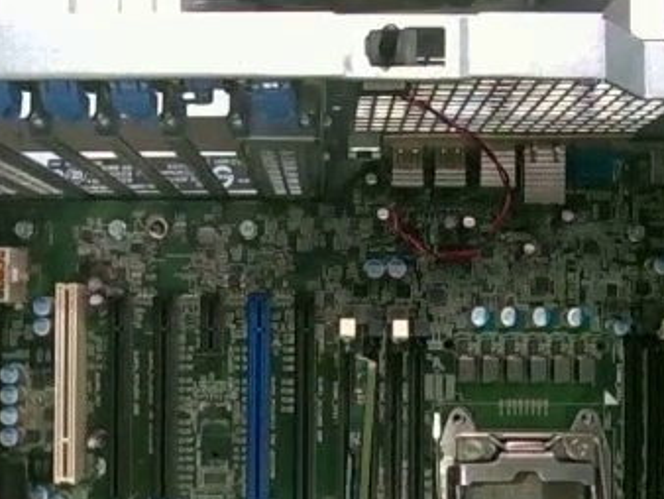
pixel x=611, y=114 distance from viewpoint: 28.7 cm
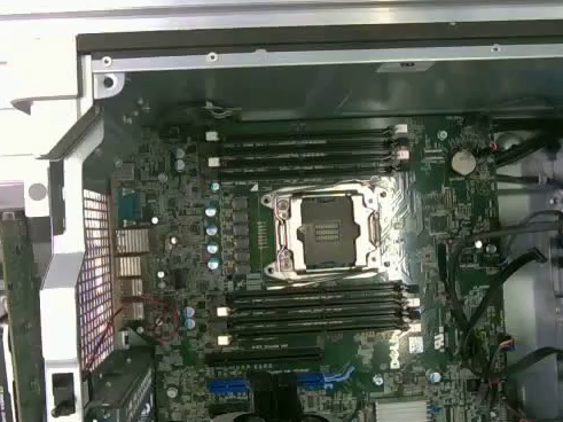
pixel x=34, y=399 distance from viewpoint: 30.2 cm
